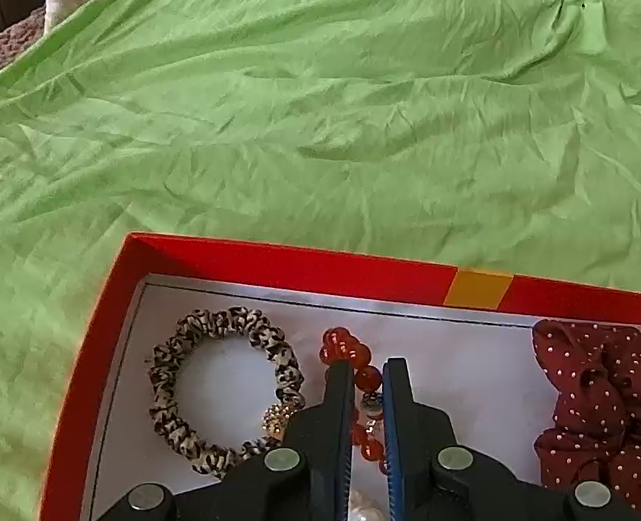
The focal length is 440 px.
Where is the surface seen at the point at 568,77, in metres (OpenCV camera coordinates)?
(0.232, -0.176, 0.345)

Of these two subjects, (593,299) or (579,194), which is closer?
(593,299)

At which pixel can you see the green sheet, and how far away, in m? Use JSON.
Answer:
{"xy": [373, 102], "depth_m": 0.274}

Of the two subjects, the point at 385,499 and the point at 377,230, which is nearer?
the point at 385,499

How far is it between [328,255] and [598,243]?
17.4cm

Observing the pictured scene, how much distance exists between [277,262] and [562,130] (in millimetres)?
263

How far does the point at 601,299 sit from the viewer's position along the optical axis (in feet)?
0.558

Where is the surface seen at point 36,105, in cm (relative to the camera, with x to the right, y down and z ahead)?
(-20.3, -10.6, 25.0)

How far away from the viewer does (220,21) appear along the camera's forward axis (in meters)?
0.305

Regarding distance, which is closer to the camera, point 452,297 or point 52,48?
point 452,297

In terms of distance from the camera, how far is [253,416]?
0.144 m

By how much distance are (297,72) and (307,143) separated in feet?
0.269

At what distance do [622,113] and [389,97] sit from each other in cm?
24.7

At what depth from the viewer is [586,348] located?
0.489 feet

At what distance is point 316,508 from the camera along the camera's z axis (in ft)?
0.233

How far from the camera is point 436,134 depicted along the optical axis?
0.264 m

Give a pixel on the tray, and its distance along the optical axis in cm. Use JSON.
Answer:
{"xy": [301, 265], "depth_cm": 16.5}

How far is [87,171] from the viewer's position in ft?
0.661

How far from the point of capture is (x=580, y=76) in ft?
1.143
